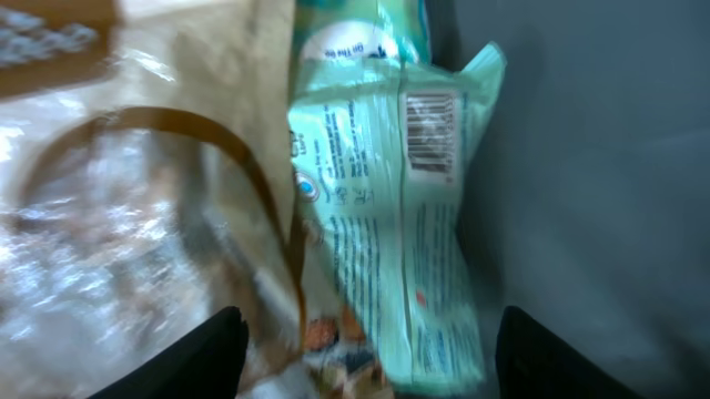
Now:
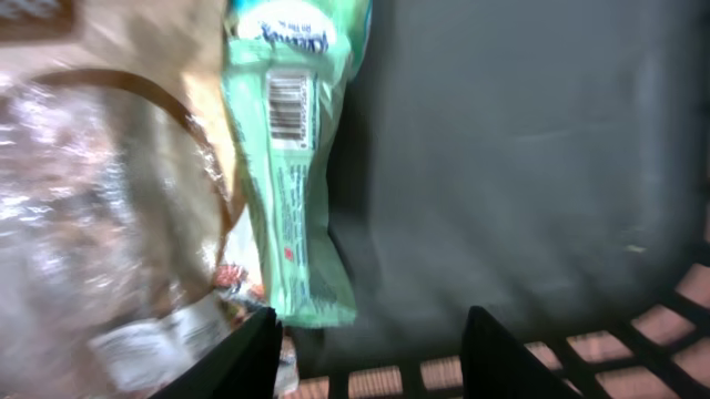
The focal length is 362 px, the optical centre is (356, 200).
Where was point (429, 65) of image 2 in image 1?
[537, 80]
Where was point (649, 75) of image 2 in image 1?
out of view
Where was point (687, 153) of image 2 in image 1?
out of view
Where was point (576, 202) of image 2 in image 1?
out of view
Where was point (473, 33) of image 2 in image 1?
[595, 36]
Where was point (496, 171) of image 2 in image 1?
[630, 207]
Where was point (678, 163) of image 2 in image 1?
out of view
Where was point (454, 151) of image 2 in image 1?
[571, 183]
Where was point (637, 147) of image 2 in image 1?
out of view
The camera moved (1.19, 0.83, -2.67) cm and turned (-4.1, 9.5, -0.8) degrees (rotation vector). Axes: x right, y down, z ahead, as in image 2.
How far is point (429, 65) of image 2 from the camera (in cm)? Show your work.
In image 1: (537, 80)
Lens distortion: small
Corrected for the turn = (537, 80) rotated by (4.1, -9.5, 0.8) degrees = (472, 62)
Shift in x = 472 - 429 = 43 px
Pixels from centre = 472 - 356 = 116 px
Depth = (focal length * move right - pixels from centre * move ahead) / shift = (362 * 1.19 - 116 * (-2.67)) / 43 = (430.78 - (-309.72)) / 43 = 740.5 / 43 = 17.2 cm
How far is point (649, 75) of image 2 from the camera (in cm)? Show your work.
In image 1: out of view, so can't triangulate
Depth by eye ~ 16.6 cm
